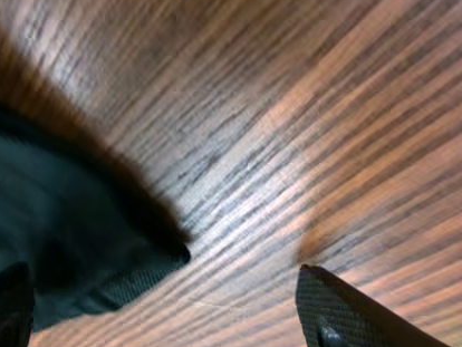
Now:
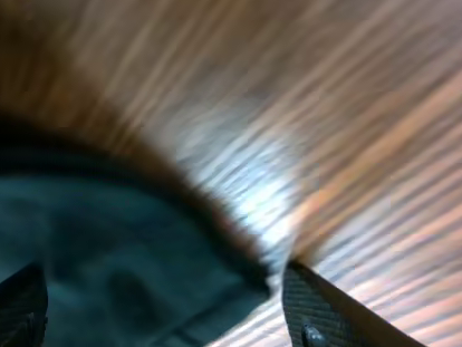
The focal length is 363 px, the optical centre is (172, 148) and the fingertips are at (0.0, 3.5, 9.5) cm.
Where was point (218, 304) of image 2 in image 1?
[131, 264]
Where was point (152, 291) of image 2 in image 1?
[69, 253]
